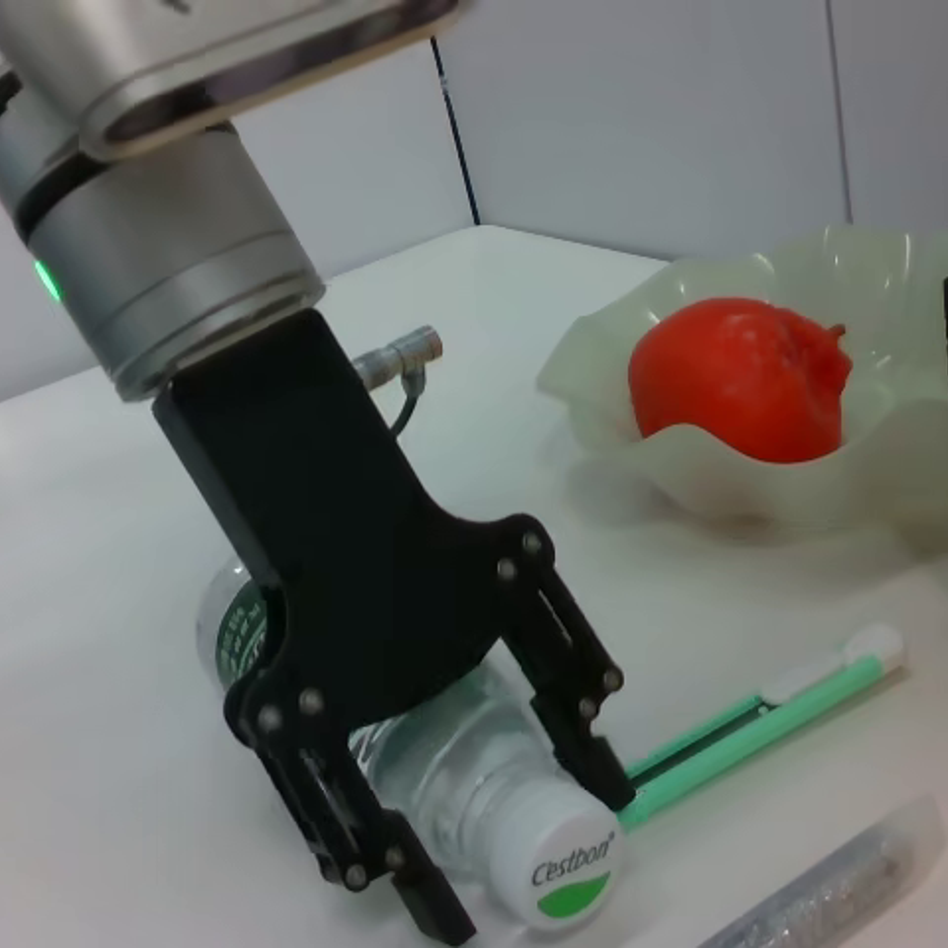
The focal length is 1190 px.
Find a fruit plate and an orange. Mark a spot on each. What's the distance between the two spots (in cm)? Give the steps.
Fruit plate: pixel (935, 484), depth ≈ 40.3 cm
Orange: pixel (739, 380), depth ≈ 43.4 cm
Offset across the image ≈ 6.9 cm
Depth offset = 43.4 - 40.3 = 3.1 cm
Total distance = sqrt(offset across the image^2 + depth offset^2) = sqrt(6.9^2 + 3.1^2) = 7.6 cm
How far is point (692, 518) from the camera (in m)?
0.47
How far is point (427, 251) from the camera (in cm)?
92.1
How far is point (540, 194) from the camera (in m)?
0.86
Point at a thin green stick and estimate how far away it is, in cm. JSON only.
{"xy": [755, 725], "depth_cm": 33.7}
